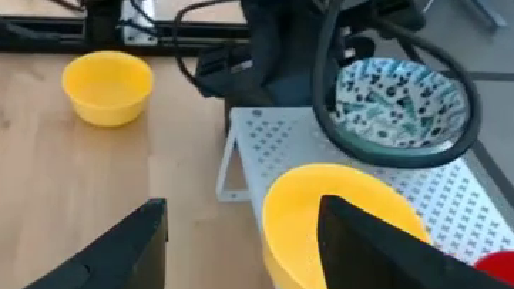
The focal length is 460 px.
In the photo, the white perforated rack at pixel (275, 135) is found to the right of the gripper.
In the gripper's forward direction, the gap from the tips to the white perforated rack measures 32.0 cm.
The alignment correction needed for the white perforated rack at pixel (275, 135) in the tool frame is 6.6 cm right and 9.9 cm down.
